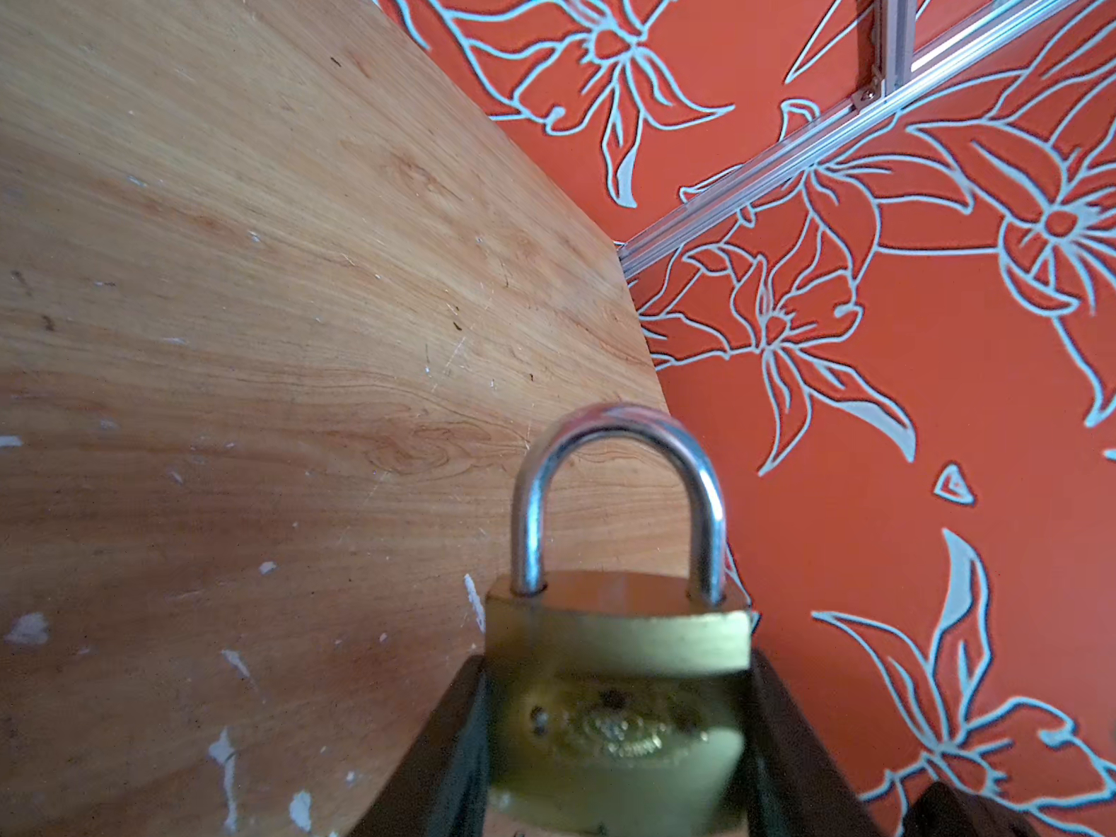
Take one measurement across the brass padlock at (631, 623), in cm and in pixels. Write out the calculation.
Physical size ≈ 4.6 cm
Edge pixels: (486, 623), (750, 623)
Size in pixels = 750 − 486 = 264 px
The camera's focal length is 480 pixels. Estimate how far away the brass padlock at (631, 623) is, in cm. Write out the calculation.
Distance = focal length × physical size ÷ size in pixels = 480 × 4.6 ÷ 264 = 8.4 cm
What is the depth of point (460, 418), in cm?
26.0
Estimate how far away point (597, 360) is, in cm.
46.3
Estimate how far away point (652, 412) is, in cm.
8.7
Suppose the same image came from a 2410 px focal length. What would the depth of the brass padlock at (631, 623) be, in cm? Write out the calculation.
Distance = focal length × physical size ÷ size in pixels = 2410 × 4.6 ÷ 264 = 42.0 cm
